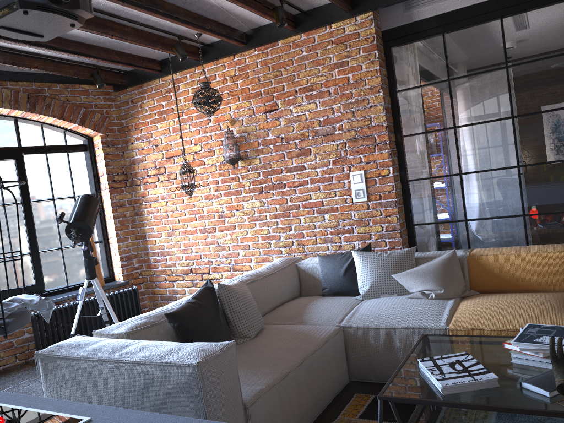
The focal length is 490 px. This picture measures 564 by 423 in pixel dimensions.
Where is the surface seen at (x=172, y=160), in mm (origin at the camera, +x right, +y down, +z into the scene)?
(-1132, -566, 5059)

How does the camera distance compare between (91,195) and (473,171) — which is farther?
(91,195)

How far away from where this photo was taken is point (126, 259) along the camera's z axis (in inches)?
210

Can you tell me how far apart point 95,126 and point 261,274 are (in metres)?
2.66

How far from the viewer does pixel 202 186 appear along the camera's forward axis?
4911 mm

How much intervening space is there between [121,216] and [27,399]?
430 cm

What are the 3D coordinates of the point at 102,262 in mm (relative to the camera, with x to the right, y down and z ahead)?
(-2012, 542, 5480)

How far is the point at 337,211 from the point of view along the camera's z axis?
4.23 meters

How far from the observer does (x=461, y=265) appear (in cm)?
343

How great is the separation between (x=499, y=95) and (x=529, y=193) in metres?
0.77

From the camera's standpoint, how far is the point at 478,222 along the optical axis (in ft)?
12.7

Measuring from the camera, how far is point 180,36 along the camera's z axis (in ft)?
14.1

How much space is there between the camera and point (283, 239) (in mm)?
4525

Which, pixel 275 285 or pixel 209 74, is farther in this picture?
pixel 209 74

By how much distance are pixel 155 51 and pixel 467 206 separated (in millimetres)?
3154

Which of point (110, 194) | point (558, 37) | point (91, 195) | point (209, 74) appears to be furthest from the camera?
point (110, 194)

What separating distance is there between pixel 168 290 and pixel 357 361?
2828mm

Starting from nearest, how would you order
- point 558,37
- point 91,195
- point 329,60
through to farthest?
1. point 558,37
2. point 329,60
3. point 91,195

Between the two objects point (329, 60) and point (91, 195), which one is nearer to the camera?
point (329, 60)

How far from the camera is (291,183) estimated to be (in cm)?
442

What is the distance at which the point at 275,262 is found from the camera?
4125 mm

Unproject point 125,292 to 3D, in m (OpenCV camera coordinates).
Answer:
(-1.62, 0.81, 5.07)

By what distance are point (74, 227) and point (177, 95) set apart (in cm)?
171
